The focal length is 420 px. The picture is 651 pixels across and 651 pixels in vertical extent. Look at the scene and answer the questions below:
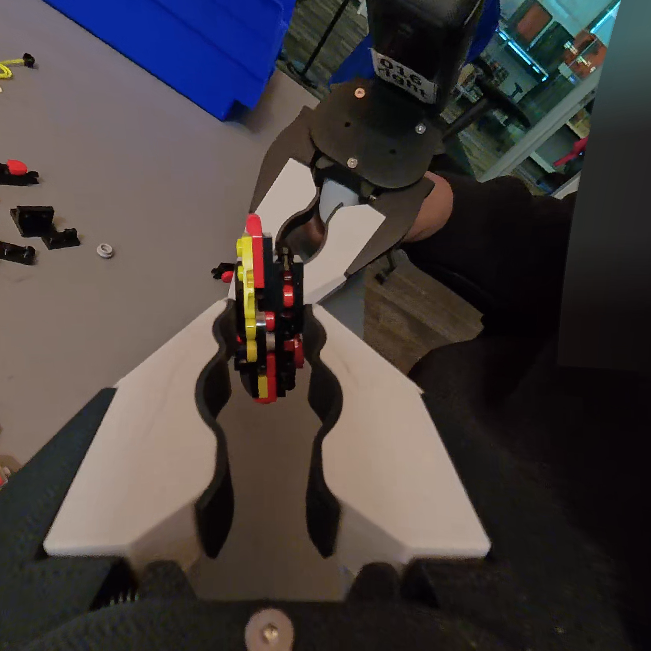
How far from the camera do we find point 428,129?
248 mm

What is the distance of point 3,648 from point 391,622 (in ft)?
0.159

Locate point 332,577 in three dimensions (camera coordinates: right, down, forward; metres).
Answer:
(0.002, 0.118, 0.189)

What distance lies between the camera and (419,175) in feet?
0.798

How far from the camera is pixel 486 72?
1.889 meters

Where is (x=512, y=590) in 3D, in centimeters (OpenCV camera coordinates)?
(2.6, 3.8, 6.0)

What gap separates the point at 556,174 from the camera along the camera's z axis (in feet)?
14.834

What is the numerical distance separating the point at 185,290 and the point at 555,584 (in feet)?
0.712

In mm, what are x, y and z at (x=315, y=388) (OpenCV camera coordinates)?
(-4, 18, 115)

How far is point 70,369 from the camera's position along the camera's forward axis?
0.168m

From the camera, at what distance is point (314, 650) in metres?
0.047

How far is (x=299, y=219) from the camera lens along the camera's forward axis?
24.5 cm

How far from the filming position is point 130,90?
320 mm

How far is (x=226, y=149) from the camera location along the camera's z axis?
0.358 m
